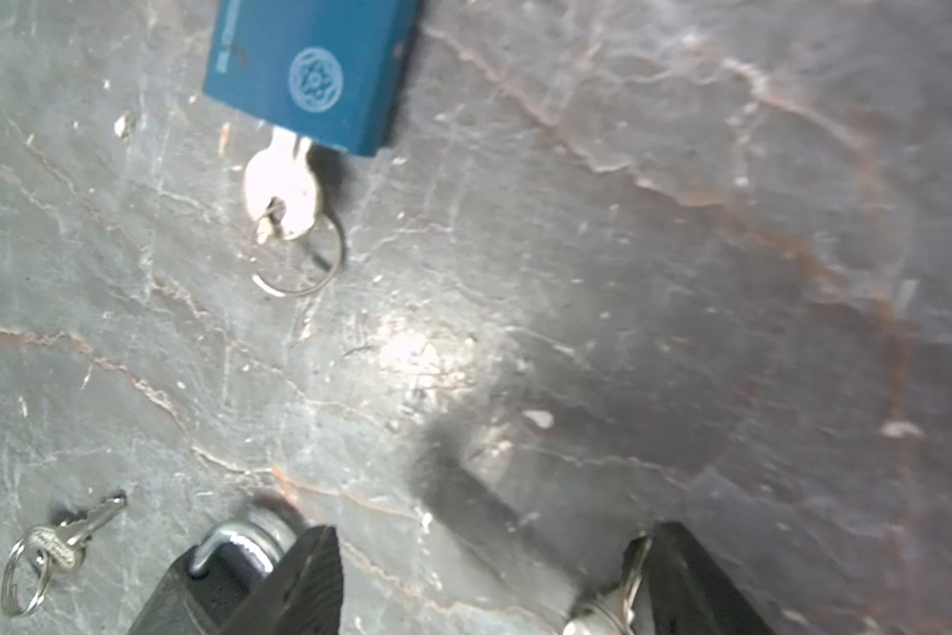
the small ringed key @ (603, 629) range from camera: 0.104 metres
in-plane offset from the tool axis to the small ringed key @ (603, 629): 0.022 metres to the right / 0.019 metres down
